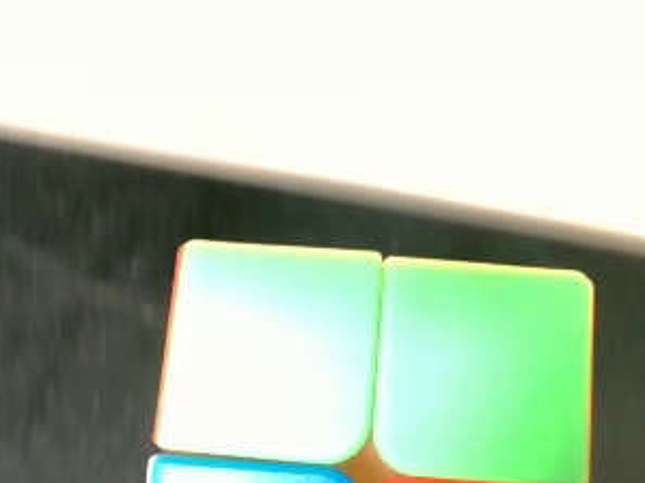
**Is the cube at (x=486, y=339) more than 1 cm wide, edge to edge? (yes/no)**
Yes.

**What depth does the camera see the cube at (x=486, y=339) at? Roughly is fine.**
8 cm.

